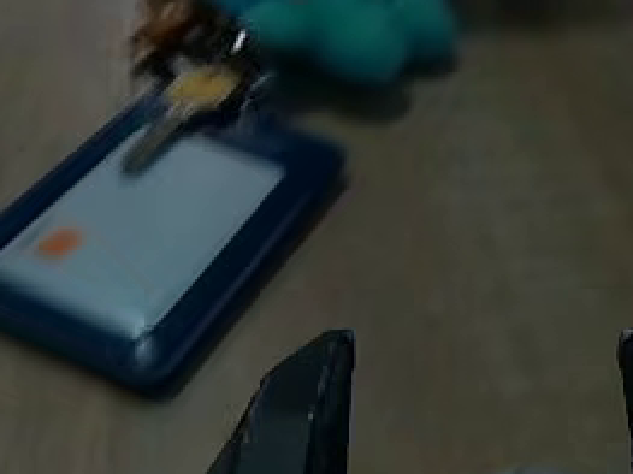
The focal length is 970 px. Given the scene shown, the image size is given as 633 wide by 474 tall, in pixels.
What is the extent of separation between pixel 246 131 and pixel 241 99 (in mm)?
14

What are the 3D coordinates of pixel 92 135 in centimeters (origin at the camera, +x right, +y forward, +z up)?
(-6.1, 27.2, 2.7)

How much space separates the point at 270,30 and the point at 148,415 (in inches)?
5.50

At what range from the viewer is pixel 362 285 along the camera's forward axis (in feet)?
0.803

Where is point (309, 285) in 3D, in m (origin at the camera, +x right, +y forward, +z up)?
(-0.002, 0.244, -0.012)

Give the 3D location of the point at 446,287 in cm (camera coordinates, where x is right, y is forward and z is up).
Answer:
(3.3, 24.5, -1.3)

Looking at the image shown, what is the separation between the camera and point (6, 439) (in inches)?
7.91

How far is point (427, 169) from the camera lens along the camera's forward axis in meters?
0.281

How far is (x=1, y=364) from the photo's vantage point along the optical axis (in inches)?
8.54

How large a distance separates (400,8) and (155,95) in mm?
86

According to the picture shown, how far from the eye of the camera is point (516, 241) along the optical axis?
0.260 meters

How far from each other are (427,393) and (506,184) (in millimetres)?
85

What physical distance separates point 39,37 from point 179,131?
6.5 cm

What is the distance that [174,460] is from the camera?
7.86 inches

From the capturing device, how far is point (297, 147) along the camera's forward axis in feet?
0.909

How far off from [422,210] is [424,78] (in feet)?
0.217

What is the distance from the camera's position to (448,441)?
0.679 feet

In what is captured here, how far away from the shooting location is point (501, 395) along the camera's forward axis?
0.716 ft
